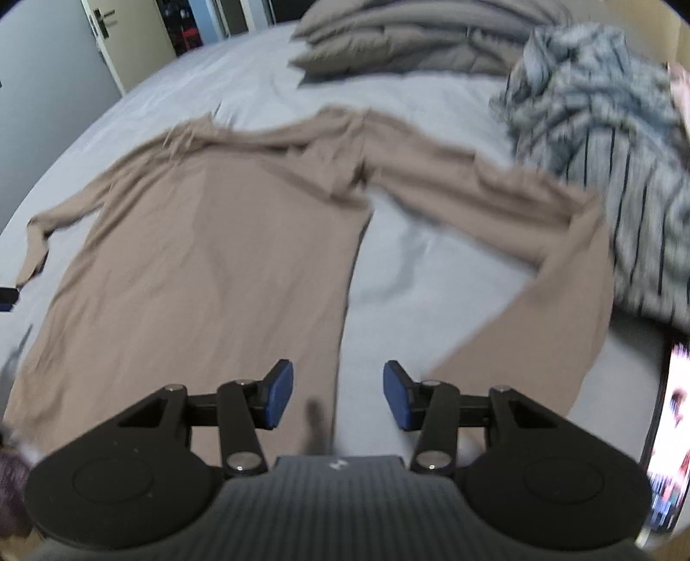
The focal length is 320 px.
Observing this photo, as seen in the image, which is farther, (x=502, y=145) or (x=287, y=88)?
(x=287, y=88)

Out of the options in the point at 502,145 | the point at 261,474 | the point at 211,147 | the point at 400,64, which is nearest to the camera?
the point at 261,474

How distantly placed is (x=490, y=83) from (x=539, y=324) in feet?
1.60

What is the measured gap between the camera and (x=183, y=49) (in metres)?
2.72

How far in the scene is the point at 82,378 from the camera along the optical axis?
8.96 inches

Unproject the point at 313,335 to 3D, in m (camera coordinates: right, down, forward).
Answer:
(-0.019, 0.031, 0.225)

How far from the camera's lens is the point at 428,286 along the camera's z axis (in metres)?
0.23

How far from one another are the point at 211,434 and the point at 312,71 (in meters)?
0.58

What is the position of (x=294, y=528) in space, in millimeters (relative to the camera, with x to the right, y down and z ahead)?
(-7, 36, 40)

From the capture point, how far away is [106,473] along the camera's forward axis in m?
0.04

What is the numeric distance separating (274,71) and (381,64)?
0.26 meters

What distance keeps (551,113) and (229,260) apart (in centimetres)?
33.2

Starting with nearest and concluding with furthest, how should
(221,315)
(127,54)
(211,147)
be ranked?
(221,315)
(211,147)
(127,54)

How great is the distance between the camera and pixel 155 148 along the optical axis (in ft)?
1.42

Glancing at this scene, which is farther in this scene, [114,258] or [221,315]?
[114,258]

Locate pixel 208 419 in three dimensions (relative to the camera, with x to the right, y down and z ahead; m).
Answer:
(-0.040, 0.038, 0.086)

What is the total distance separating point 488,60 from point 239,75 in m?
0.56

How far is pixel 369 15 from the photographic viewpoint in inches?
17.58

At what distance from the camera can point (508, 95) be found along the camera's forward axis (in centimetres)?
29.3

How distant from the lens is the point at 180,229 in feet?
1.01

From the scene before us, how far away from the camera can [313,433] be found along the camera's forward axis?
18.7 cm

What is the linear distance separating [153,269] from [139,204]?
13.9 cm

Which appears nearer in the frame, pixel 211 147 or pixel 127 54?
pixel 211 147
